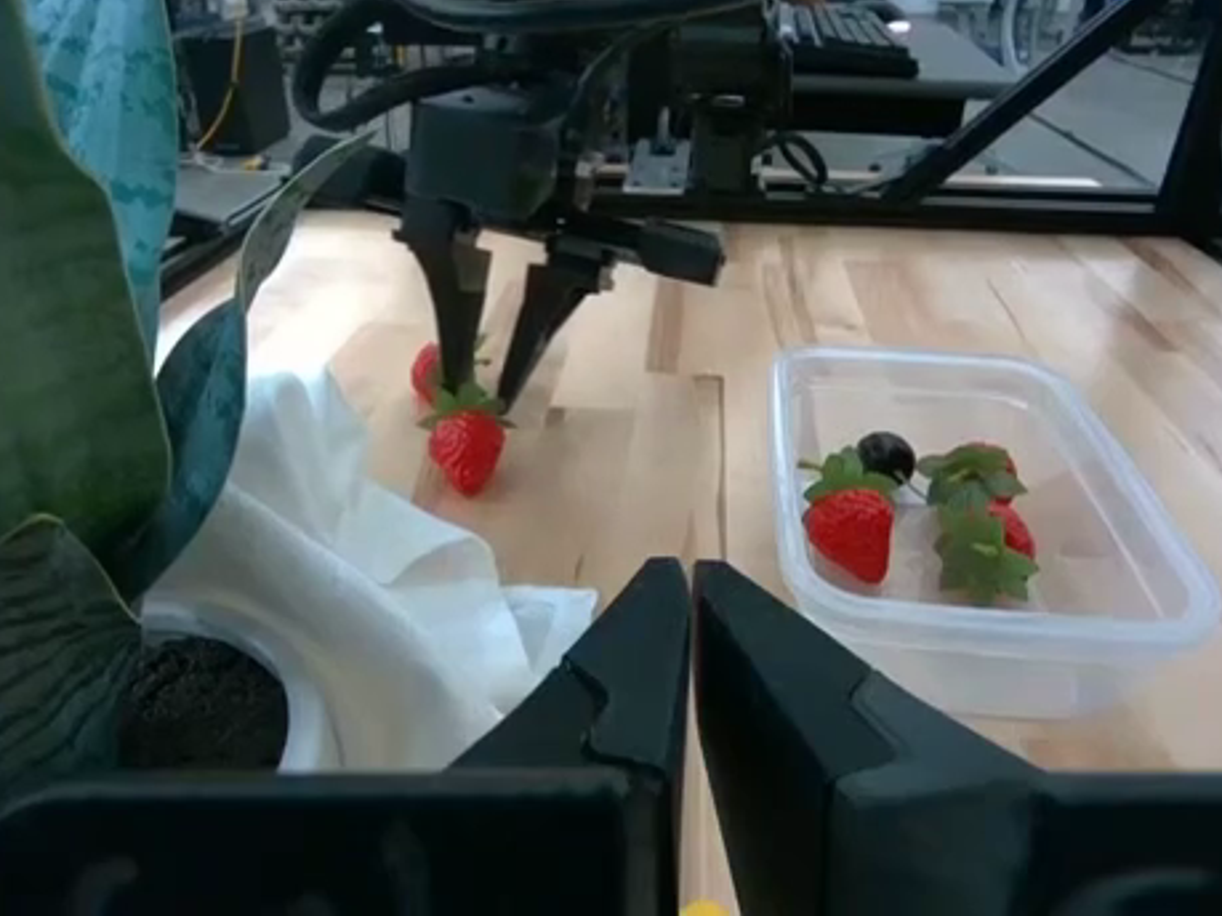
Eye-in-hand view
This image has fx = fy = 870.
Judging by the image, how wide do you think the container at 1042,659 is? Give it in mm. Answer: 128 mm
How far away does the small dark berry at 887,454 sit from the point where this was shot? Give it in mm. Answer: That's 383 mm.
